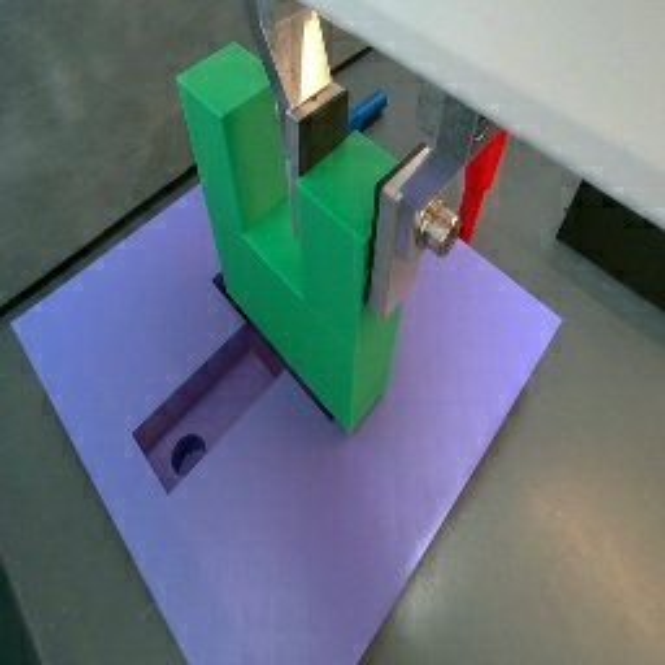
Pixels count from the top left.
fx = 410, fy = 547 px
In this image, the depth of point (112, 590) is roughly 220 mm.
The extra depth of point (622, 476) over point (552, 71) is 190 mm.
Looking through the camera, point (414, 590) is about 221 mm away.
